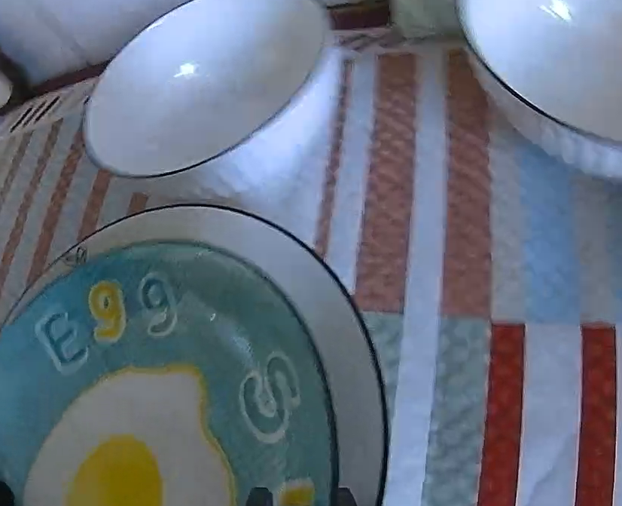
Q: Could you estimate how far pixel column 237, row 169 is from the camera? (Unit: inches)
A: 8.3 inches
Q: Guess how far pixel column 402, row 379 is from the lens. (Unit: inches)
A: 8.1 inches
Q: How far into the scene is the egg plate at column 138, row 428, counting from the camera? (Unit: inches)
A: 7.5 inches
